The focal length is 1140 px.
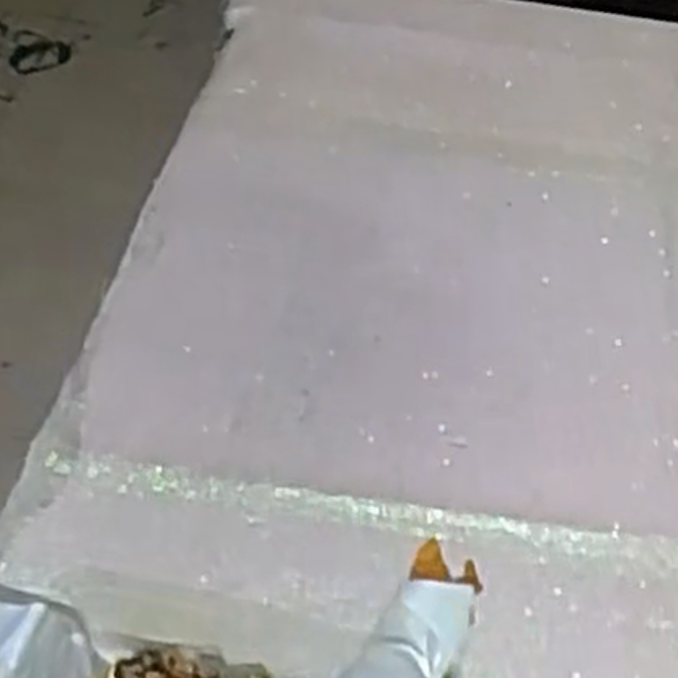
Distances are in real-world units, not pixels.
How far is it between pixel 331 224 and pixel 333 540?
0.214 metres

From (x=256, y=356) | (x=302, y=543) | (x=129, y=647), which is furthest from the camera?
(x=256, y=356)

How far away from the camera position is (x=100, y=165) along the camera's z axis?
1704 millimetres

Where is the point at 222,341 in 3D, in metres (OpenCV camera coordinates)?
(-0.064, 0.000, 0.650)

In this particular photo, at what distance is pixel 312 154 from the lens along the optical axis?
75.8 centimetres

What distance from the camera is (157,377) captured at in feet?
2.077

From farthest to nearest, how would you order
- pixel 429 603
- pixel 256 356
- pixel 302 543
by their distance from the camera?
pixel 256 356, pixel 302 543, pixel 429 603

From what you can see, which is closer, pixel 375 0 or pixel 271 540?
pixel 271 540

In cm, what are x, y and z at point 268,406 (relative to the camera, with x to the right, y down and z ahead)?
(-3.7, 3.5, 62.1)

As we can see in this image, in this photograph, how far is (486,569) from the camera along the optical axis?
56.2 centimetres

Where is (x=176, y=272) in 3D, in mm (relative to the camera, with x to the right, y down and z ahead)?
(-94, -40, 681)

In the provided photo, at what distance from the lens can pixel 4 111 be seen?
181.3 cm

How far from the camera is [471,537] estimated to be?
0.573 metres

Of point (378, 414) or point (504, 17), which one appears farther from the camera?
point (504, 17)

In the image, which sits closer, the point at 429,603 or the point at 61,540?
the point at 429,603

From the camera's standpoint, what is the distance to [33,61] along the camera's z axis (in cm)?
186.3

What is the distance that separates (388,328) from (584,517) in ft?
0.504

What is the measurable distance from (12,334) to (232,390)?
3.246 feet

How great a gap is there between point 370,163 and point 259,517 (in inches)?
10.52

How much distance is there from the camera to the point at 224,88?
2.548 ft

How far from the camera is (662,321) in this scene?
661 millimetres

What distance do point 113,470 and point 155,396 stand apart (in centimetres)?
4.5

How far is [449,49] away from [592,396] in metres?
0.314
